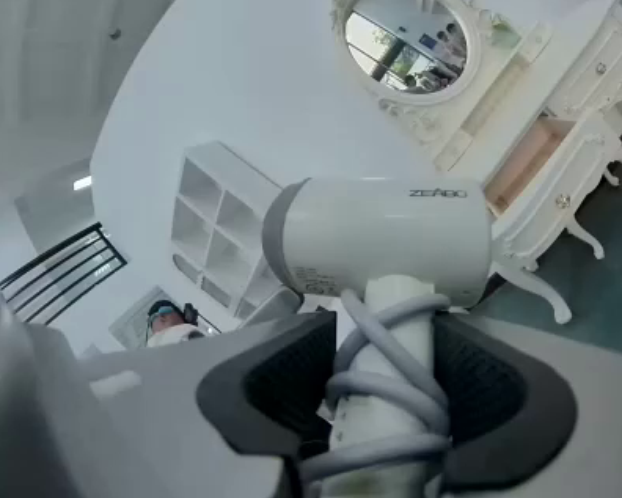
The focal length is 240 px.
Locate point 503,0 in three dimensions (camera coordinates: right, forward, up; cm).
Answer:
(67.9, 38.4, 95.2)

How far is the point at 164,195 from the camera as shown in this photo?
1777 millimetres

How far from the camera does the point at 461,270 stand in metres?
0.09

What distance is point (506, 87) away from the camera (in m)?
0.55

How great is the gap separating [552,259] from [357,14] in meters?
1.50

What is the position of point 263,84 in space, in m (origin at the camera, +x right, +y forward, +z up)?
(-0.288, 1.040, 0.800)

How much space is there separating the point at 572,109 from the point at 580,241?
724 mm

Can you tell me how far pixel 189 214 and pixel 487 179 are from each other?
1.67 meters

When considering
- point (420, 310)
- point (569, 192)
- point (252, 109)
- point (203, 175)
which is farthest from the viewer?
point (203, 175)

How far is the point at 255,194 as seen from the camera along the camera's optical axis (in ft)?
3.99

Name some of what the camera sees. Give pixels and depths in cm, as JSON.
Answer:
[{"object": "white hair dryer", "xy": [384, 241], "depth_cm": 9.7}, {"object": "cream dressing table", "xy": [574, 132], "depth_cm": 23.5}]

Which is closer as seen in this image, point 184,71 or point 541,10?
point 541,10

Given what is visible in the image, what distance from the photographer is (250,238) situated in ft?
4.54

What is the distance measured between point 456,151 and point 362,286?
2.905ft

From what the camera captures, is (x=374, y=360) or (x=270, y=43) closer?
(x=374, y=360)

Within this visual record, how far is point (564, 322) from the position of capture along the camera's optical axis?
61.1 cm

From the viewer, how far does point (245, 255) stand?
1.73 meters

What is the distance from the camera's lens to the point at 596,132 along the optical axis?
0.21m
